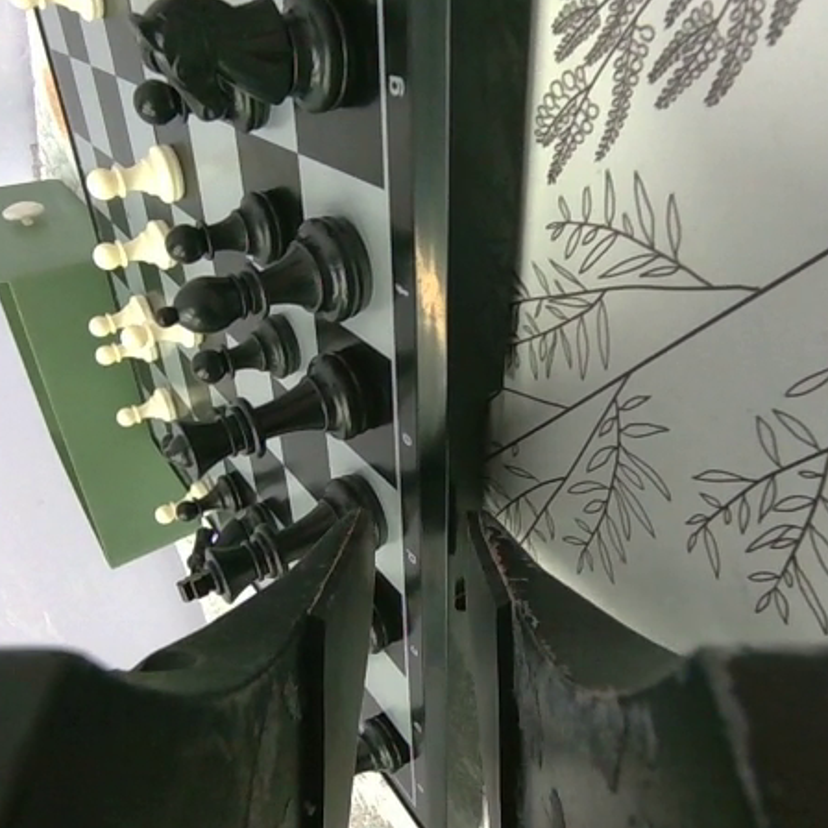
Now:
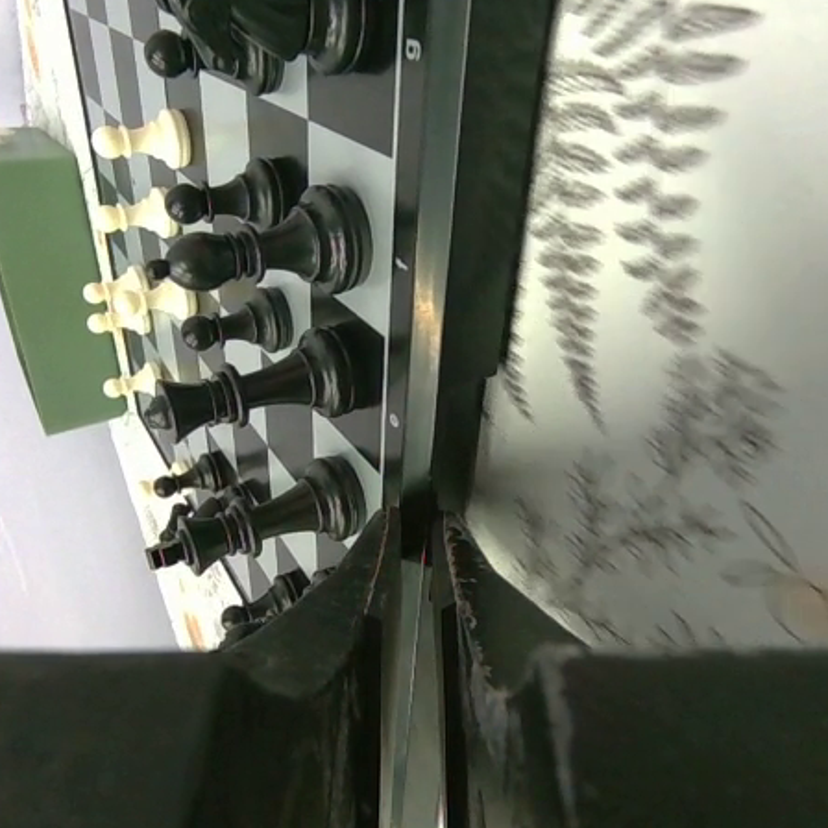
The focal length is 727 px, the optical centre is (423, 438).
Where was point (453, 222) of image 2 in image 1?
moved
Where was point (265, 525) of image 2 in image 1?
moved
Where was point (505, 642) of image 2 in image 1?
on the gripper
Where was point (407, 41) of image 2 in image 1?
moved
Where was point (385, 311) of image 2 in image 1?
moved
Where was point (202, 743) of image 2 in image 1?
on the gripper
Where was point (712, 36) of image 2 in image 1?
out of view
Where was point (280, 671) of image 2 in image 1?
on the gripper
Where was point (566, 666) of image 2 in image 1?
on the gripper
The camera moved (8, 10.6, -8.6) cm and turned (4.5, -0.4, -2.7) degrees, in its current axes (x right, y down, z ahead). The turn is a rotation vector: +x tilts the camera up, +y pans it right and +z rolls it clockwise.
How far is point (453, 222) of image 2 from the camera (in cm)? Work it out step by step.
Match in image 1: it moved, so can't triangulate
Depth by eye ≈ 11.5 cm
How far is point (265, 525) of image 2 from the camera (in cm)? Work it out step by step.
Match in image 1: it moved, so can't triangulate
Depth by eye ≈ 17.3 cm
